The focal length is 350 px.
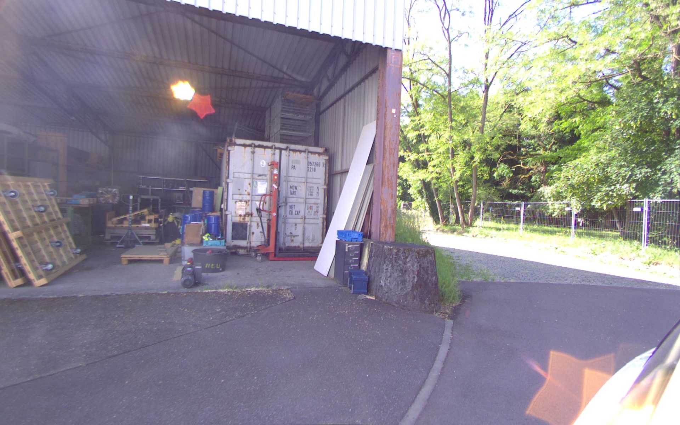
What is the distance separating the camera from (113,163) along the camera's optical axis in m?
17.0

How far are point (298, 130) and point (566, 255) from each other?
10086 millimetres

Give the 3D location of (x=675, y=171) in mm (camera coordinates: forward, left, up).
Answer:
(11003, -10643, 1104)

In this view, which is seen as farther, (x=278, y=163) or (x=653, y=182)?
(x=653, y=182)

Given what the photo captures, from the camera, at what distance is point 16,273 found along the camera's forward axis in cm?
481

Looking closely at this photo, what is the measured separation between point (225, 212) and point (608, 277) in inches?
350

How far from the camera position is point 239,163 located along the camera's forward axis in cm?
803

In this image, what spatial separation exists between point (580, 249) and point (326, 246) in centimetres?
1190

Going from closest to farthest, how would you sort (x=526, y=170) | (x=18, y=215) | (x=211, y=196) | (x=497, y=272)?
(x=18, y=215), (x=497, y=272), (x=211, y=196), (x=526, y=170)

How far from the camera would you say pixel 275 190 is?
24.9 ft

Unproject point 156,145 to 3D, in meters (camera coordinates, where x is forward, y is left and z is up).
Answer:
(17.69, 9.00, 3.06)

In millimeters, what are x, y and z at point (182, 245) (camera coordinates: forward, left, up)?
(6641, 2890, -679)

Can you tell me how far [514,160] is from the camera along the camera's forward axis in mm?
47582

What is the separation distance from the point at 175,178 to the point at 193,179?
0.83 metres

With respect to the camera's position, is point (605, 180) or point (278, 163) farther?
point (605, 180)

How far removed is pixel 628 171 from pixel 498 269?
710cm

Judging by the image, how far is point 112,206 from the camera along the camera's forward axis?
10242mm

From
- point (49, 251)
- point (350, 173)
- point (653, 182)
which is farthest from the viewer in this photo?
point (653, 182)

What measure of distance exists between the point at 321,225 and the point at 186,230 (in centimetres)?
318

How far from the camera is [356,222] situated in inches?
249

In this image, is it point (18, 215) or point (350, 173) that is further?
point (350, 173)

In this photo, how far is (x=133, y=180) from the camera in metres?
17.4

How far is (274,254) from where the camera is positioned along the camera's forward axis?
7.67m
